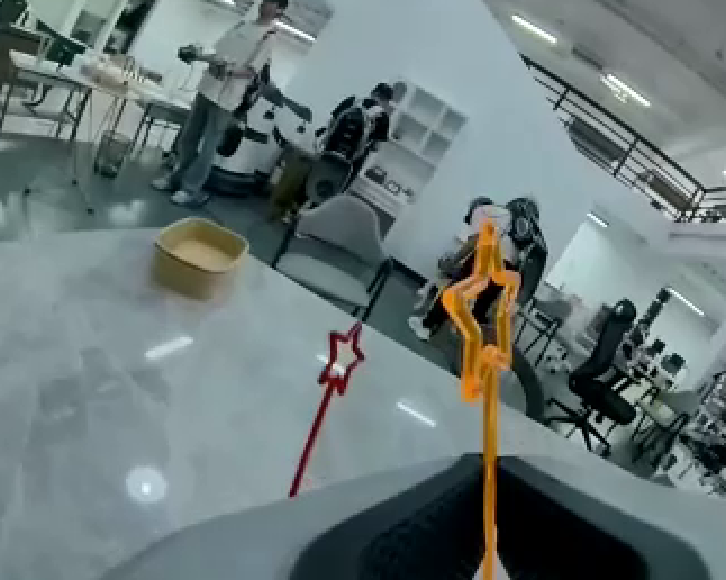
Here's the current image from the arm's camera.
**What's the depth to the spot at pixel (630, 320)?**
2003 mm

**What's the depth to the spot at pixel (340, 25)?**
3533 mm

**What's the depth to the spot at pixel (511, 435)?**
534 mm

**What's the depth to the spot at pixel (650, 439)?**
2166 mm

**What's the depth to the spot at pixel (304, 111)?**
3624 mm

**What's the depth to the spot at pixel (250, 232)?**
2806 mm

